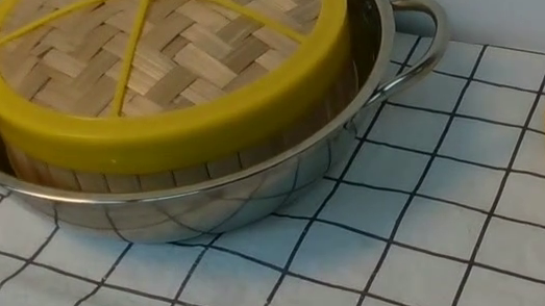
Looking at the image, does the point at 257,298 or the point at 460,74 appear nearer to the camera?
the point at 257,298

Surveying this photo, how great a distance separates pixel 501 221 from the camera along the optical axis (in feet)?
1.753

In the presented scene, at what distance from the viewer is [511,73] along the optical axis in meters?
0.631

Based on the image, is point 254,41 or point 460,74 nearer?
point 254,41

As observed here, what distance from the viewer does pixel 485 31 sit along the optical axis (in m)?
0.656

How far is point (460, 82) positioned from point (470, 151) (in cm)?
6.9

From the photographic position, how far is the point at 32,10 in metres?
0.601

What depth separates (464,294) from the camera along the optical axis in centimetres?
50.0

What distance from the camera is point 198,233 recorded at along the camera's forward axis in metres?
0.545

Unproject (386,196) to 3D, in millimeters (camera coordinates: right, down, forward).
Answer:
(68, 26, 564)

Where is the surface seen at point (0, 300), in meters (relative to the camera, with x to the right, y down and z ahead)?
(-0.156, 0.085, 0.560)

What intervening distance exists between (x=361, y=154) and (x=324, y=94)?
0.078 metres

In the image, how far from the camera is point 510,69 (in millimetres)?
634

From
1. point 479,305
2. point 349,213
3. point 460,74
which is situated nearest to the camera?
point 479,305

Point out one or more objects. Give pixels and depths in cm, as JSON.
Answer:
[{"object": "pot", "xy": [206, 204], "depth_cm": 51.5}, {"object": "lid", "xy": [154, 39], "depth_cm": 54.5}, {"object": "steamer", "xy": [133, 171], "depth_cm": 51.0}]

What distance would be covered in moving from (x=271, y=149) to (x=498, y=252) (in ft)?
0.455

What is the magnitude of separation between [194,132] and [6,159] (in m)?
0.131

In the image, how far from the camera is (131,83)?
52.5 cm
